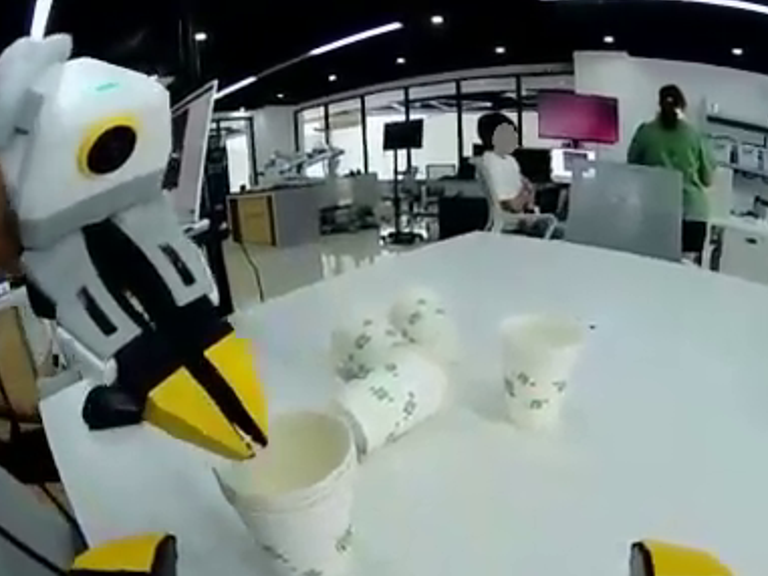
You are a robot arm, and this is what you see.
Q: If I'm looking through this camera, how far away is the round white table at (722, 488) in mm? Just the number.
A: 254
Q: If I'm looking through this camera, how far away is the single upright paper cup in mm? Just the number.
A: 330
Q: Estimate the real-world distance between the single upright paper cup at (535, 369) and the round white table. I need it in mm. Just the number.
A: 195
